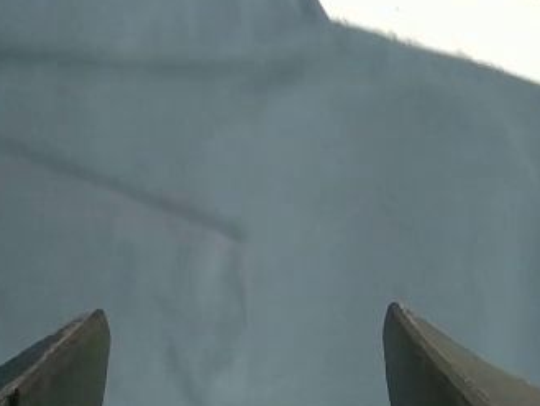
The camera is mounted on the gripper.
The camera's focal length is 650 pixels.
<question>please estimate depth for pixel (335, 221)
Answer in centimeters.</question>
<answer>40.2cm</answer>
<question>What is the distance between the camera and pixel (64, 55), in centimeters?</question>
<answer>31.2cm</answer>
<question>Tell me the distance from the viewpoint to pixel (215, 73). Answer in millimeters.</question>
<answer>361mm</answer>
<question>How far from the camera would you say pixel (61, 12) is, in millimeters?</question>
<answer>313mm</answer>
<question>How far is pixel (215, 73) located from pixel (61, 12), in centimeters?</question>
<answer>8.8cm</answer>
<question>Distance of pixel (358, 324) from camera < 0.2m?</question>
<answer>Nope</answer>
